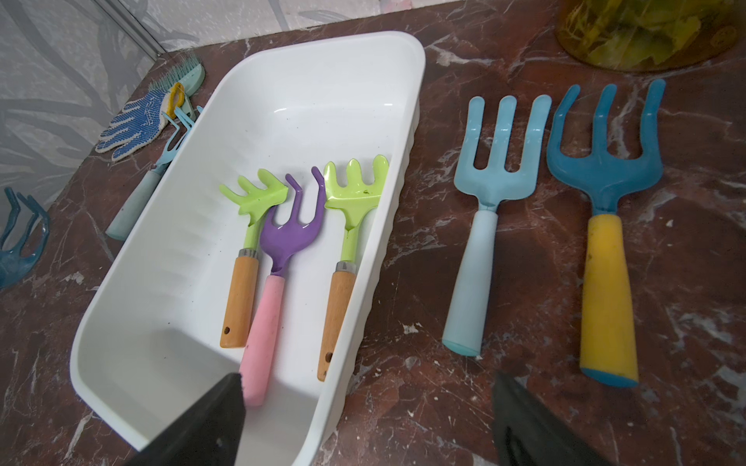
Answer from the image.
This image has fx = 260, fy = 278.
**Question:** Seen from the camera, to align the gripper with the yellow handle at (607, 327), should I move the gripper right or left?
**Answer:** right

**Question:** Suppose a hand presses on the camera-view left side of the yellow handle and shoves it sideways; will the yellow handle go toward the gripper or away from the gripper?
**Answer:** away from the gripper

